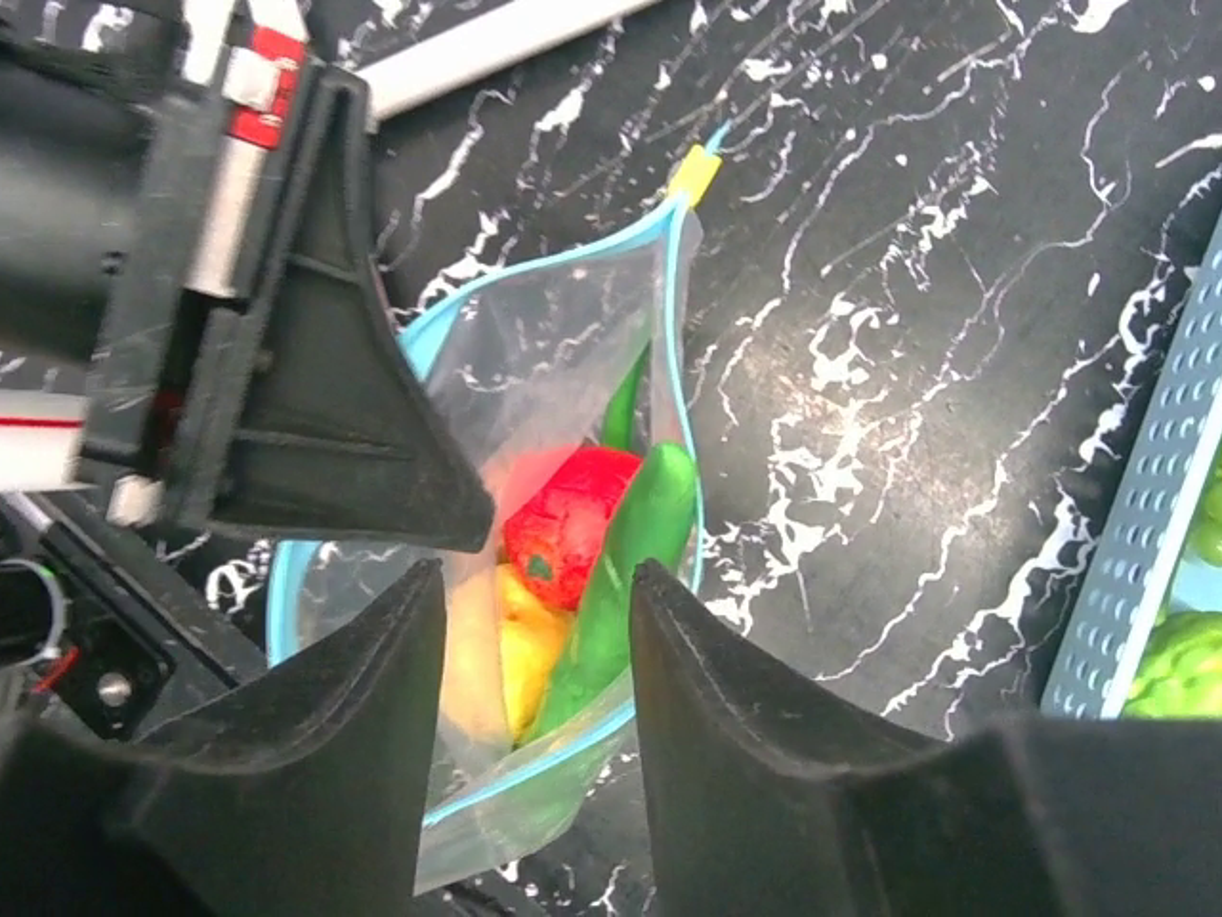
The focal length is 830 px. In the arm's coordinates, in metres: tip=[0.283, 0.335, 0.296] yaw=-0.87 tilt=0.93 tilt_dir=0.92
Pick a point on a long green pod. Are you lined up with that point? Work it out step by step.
Long green pod: pixel (653, 520)
Where the gripper would land if lowered vertically: (688, 516)
Error right in the picture ≈ 0.014 m, after correcting for the viewing angle (in raw pixels, the point is left of the landing spot)
Error up in the picture ≈ 0.007 m
Picture right, in the arm's axes = (cos(yaw), sin(yaw)) = (cos(-0.87), sin(-0.87)) = (0.645, -0.764)
Picture up, in the arm's axes = (-sin(yaw), cos(yaw)) = (0.764, 0.645)
Move = error right × picture right + error up × picture up = 0.014 × (0.645, -0.764) + 0.007 × (0.764, 0.645) = (0.014, -0.006) m
Goal = tip + move = (0.283, 0.335) + (0.014, -0.006) = (0.297, 0.329) m
Length of the move = √(0.014² + (-0.006)²) = 0.015 m
Lined up (within 0.02 m)? 0.015 < 0.02, so yes
